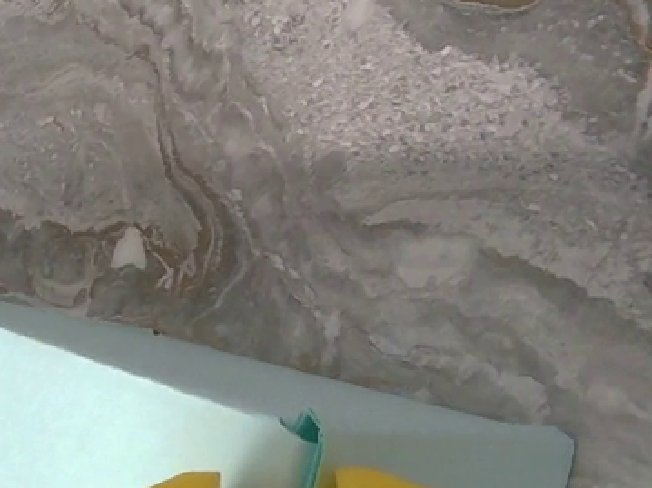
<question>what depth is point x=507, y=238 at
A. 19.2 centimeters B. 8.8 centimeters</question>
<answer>A</answer>
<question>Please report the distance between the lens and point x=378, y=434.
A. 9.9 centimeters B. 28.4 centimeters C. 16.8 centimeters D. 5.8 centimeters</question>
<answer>A</answer>
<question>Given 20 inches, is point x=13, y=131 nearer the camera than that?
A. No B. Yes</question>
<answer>B</answer>
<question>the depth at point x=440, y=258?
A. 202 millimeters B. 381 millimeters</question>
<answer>A</answer>
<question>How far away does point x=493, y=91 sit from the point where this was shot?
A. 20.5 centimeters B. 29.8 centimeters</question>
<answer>A</answer>
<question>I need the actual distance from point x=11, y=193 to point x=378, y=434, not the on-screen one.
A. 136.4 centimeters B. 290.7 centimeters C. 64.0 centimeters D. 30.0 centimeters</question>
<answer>D</answer>
